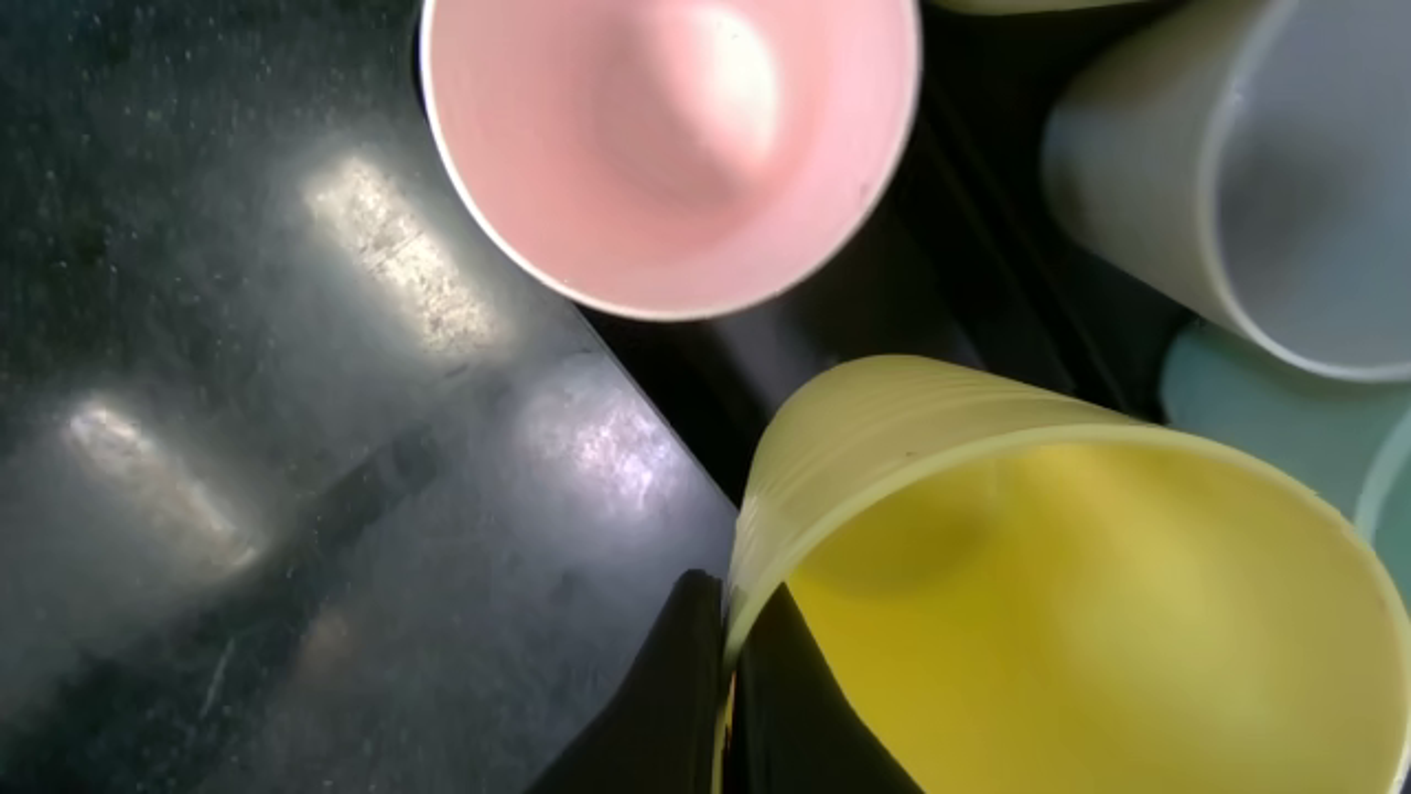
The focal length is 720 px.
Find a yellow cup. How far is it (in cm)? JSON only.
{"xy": [1105, 616], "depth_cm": 12.3}
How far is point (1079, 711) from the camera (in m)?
0.119
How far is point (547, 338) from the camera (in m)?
0.210
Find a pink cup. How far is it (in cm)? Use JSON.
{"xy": [669, 131], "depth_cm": 18.4}
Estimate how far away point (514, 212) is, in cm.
11.5
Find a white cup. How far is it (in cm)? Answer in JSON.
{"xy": [1198, 177], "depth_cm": 11.8}
